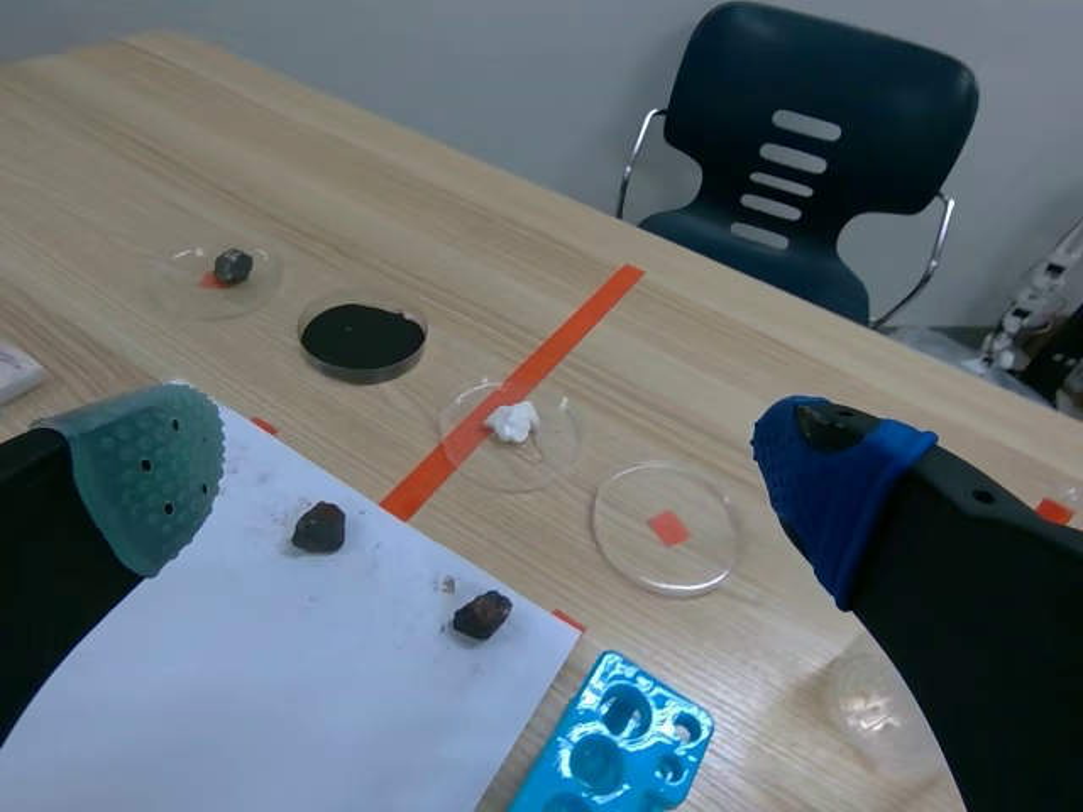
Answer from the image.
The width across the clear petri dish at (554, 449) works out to 9.1 cm.
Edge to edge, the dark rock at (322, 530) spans 2.4 cm.
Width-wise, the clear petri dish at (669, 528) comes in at 9.2 cm.
